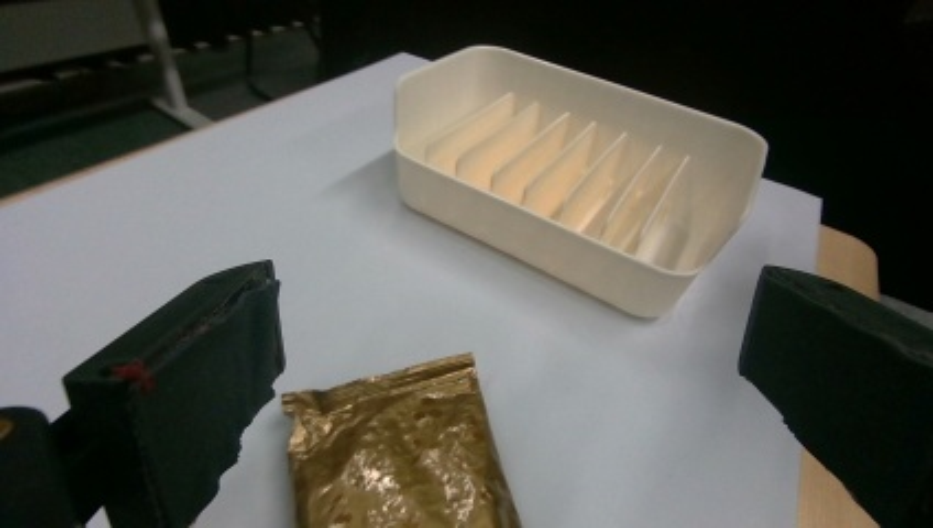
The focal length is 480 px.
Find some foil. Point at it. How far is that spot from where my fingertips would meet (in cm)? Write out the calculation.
Where the fingertips would meet: at (507, 295), depth ≈ 11.4 cm
Foil: at (392, 456), depth ≈ 20.3 cm
Ahead = object depth − fingertip depth = 20.3 − 11.4 = 8.9 cm
Right of the fingertips ≈ -4.1 cm
Down from the fingertips ≈ 7.4 cm
Straight-line distance = √(ahead² + right² + down²) = √(8.9² + (-4.1)² + 7.4²) = 12.3 cm
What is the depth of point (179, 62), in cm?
200.6
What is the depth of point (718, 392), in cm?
27.6
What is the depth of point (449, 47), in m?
1.131
